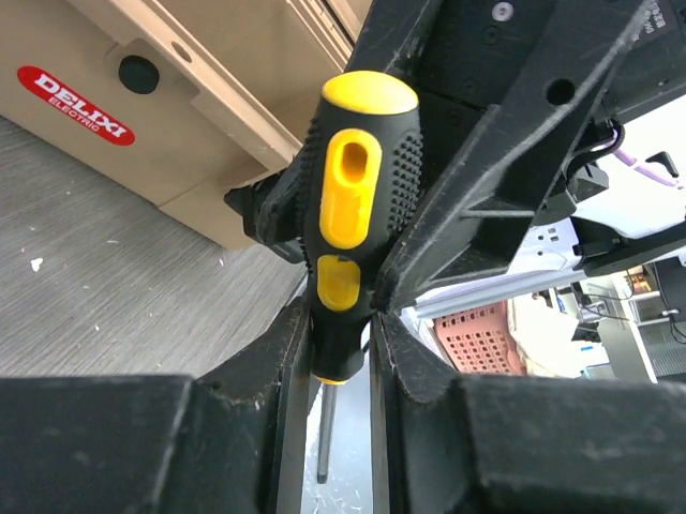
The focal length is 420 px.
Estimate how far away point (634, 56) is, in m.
0.18
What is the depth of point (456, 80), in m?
0.15
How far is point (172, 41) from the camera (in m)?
0.23
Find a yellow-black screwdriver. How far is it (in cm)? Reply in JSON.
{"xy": [358, 195], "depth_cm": 9.8}
